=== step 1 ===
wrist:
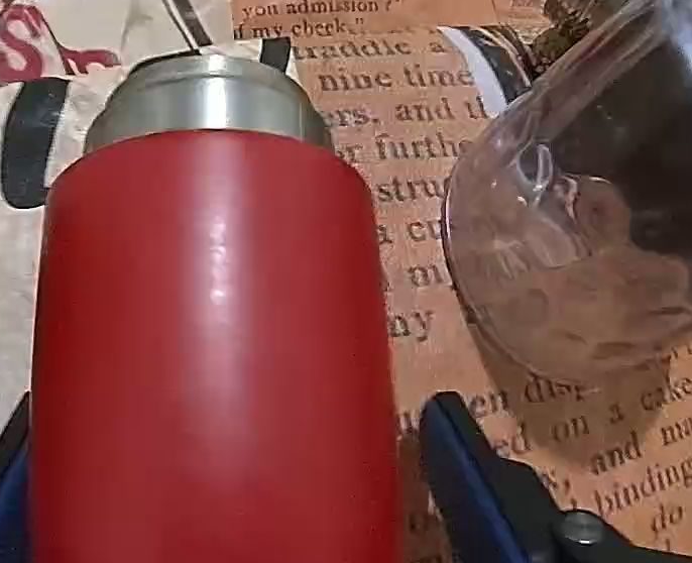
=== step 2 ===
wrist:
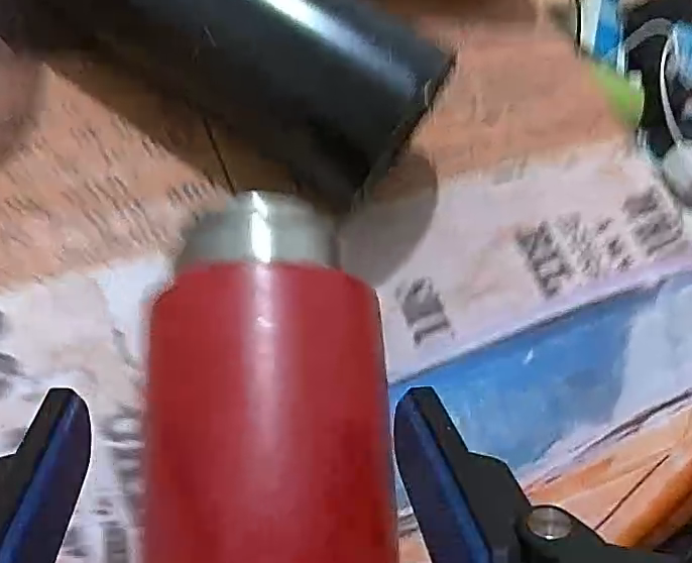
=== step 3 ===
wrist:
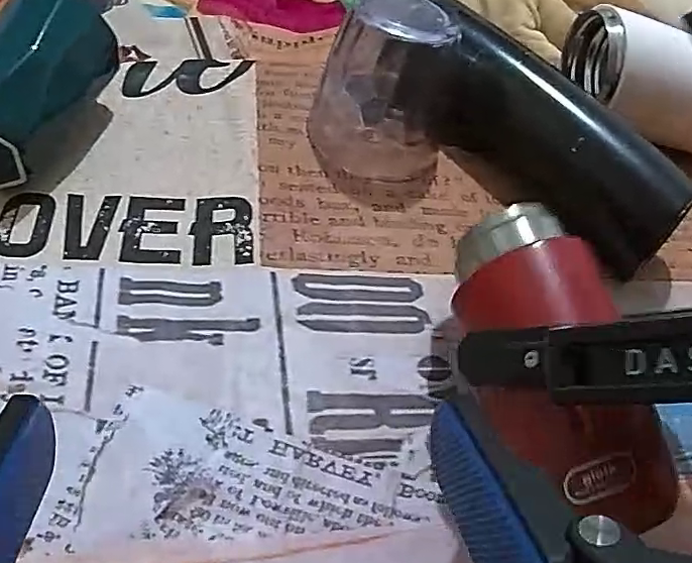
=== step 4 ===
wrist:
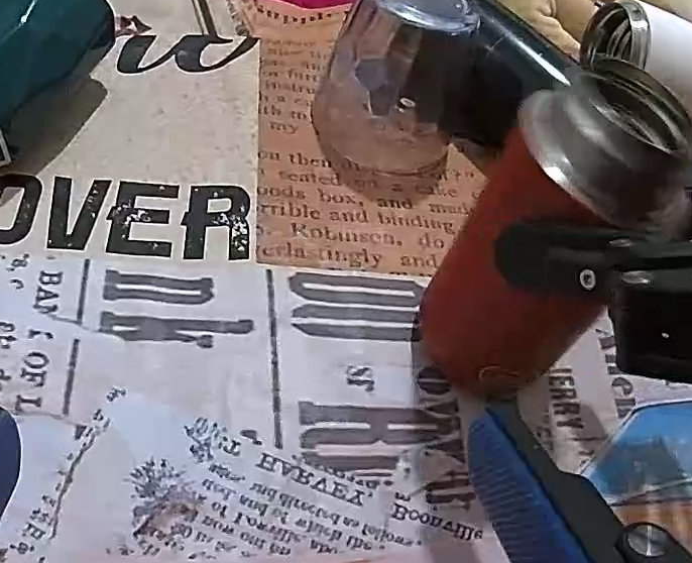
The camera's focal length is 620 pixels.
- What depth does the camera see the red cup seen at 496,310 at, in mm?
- 203 mm
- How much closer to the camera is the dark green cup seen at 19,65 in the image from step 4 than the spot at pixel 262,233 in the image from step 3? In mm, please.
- 59 mm
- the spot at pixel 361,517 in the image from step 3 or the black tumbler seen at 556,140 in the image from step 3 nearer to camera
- the spot at pixel 361,517 in the image from step 3
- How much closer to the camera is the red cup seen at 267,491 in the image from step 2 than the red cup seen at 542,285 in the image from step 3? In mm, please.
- 95 mm
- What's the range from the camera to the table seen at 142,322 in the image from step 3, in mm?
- 241 mm
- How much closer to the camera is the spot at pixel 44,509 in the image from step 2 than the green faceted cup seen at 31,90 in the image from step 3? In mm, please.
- 161 mm
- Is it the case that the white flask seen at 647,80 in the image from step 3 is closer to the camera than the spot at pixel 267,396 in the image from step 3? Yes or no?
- no
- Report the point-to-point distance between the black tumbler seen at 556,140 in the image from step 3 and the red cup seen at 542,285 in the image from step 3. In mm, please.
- 120 mm
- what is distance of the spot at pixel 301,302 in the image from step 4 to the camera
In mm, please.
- 248 mm
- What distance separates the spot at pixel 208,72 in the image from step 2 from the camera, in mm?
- 181 mm
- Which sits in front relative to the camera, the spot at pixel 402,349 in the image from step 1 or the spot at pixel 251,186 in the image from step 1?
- the spot at pixel 251,186 in the image from step 1
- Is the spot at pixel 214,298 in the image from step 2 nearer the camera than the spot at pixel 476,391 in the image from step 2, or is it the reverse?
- the spot at pixel 214,298 in the image from step 2
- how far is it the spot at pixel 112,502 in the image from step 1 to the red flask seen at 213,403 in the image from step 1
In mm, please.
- 18 mm
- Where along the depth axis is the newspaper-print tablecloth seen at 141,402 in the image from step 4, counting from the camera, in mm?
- 208 mm
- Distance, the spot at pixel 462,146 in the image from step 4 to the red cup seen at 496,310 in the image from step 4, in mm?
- 151 mm
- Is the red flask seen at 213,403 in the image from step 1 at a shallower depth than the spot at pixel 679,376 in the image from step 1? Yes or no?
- yes
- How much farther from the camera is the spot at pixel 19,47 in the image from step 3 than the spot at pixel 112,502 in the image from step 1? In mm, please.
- 172 mm
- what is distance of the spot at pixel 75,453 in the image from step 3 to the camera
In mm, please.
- 201 mm
